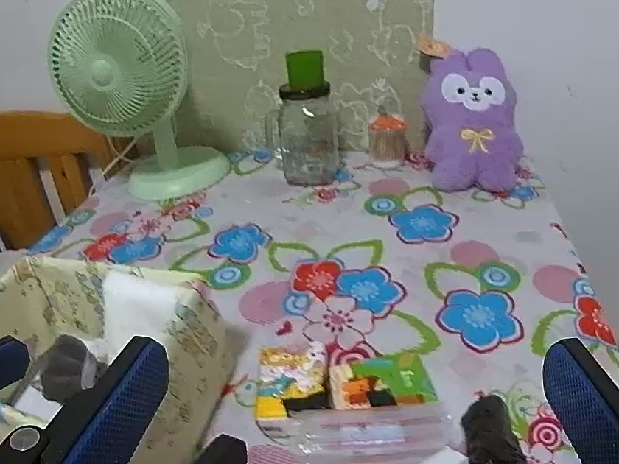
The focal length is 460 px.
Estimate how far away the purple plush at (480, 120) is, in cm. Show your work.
Physical size: about 12.3 cm
Opposite edges: (429, 125), (514, 118)
Size in the image = sqrt((514 - 429)^2 + (125 - 118)^2) = 85 px
Depth = focal length * physical size / size in the image = 460 * 12.3 / 85 = 66.6 cm
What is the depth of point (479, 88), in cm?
61.4
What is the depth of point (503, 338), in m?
0.37
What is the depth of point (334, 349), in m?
0.38
